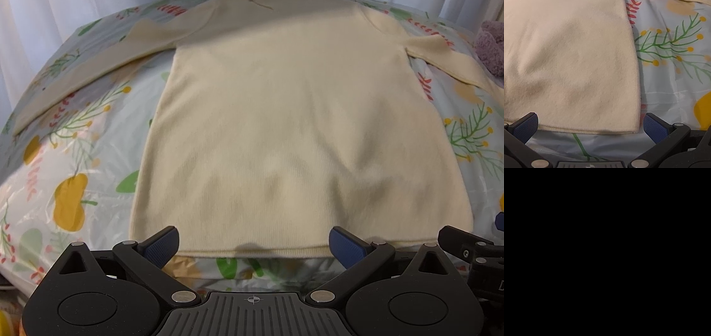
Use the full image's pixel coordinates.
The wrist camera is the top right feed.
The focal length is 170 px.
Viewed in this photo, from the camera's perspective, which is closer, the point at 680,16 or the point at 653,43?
the point at 653,43

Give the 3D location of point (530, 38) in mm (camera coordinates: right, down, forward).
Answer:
(-131, -77, 261)

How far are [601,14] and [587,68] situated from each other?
114mm

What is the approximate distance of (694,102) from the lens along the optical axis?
8.03 inches

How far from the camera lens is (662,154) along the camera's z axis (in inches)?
2.60

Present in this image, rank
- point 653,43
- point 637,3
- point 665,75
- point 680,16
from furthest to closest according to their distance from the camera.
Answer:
point 637,3 > point 680,16 > point 653,43 > point 665,75

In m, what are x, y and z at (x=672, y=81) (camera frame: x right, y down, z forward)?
(0.091, -0.003, 0.224)

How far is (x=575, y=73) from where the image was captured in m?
0.229

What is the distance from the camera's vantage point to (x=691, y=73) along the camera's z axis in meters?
0.227

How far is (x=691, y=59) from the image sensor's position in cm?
23.8

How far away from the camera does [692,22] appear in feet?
0.882

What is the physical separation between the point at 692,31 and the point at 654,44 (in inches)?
3.30

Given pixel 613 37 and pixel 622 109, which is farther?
pixel 613 37

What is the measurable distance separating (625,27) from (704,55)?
13.8 cm

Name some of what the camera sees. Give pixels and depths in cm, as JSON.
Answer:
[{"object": "floral sheet", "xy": [690, 62], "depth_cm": 23.7}]

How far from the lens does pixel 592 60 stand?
0.241 metres

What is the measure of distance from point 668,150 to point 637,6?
303mm

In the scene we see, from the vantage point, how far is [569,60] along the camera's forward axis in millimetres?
240
